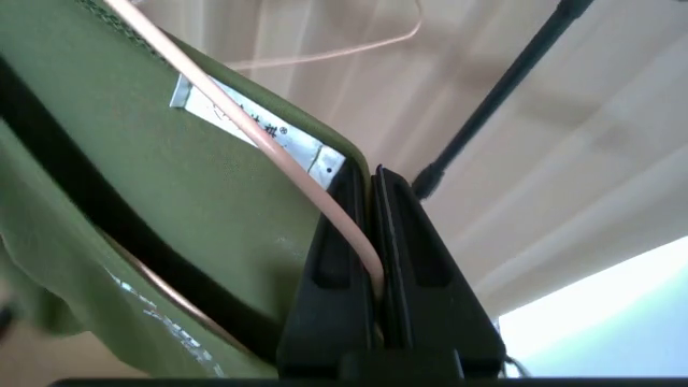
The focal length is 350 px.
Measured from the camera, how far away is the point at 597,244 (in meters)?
0.910

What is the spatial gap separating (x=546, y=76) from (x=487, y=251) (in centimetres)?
54.7

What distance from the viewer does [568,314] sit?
971 millimetres

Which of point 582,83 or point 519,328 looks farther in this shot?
point 519,328

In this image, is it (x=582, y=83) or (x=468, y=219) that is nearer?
(x=582, y=83)

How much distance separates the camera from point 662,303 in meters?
0.785

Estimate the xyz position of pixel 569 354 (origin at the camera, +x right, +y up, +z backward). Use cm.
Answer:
(62.3, -43.1, -95.0)

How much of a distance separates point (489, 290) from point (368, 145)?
693 mm

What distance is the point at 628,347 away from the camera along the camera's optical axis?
83.2 centimetres

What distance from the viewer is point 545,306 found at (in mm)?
1043

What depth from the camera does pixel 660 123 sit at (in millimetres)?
694

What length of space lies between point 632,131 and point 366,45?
0.584 m

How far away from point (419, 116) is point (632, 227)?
0.579m

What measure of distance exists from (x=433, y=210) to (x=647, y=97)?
0.529 metres

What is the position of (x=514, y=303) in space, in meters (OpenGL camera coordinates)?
(0.575, -0.356, -1.161)

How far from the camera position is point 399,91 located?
75.7 cm

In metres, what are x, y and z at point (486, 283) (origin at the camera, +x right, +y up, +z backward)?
(0.484, -0.290, -1.168)

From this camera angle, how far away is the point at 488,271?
1.128 meters

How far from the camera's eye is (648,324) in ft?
2.623

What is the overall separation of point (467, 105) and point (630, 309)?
63.5cm

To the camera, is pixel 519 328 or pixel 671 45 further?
pixel 519 328
